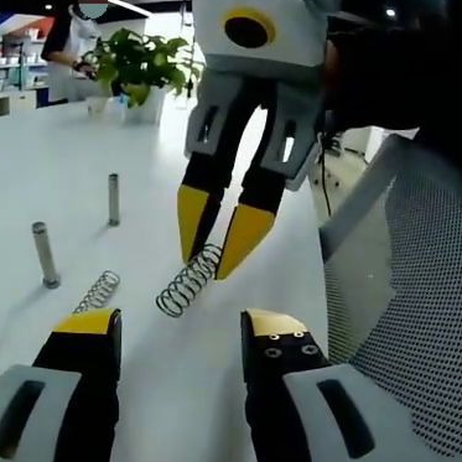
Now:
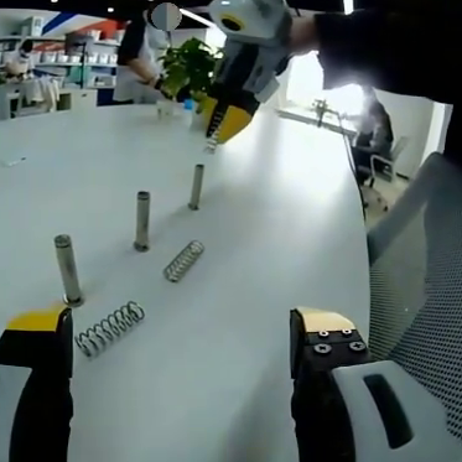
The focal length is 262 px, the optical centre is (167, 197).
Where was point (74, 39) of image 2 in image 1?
[11, 39]
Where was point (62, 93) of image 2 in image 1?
[0, 97]
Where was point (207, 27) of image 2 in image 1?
[146, 18]
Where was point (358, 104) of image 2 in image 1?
hidden
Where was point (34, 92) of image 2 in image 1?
out of view
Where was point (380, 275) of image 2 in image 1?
[337, 271]
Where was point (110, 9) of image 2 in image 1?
[48, 6]
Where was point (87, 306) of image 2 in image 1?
out of view
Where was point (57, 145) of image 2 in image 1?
out of view
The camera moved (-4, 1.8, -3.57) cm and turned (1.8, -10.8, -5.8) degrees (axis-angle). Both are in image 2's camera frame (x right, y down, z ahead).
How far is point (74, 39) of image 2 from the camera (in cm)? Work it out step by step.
Match in image 1: (11, 39)
Lens distortion: too large to triangulate
Depth by eye ≈ 302.0 cm
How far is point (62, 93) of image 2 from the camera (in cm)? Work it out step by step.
Match in image 1: (0, 97)
Lens distortion: too large to triangulate
Depth by eye ≈ 262.1 cm
